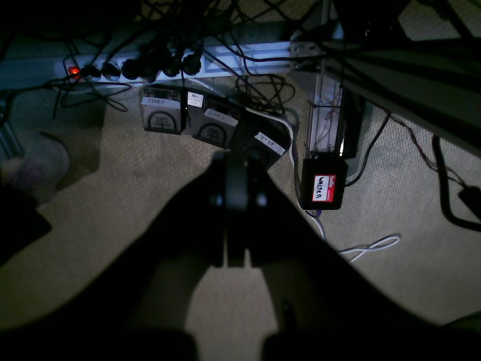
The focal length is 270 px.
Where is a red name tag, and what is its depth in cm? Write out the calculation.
Pixel: (324, 186)
Edges: (322, 201), (325, 174)
Size in pixels = √((325 - 322)² + (201 - 174)²) = 27 px
Actual size ≈ 6.7 cm
Depth = focal length × actual size / size in pixels = 270 × 6.7 / 27 = 67.0 cm
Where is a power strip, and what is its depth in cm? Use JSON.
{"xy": [219, 61], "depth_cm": 55.8}
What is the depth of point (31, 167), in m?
0.682
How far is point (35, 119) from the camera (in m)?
0.685
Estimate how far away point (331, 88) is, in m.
0.547
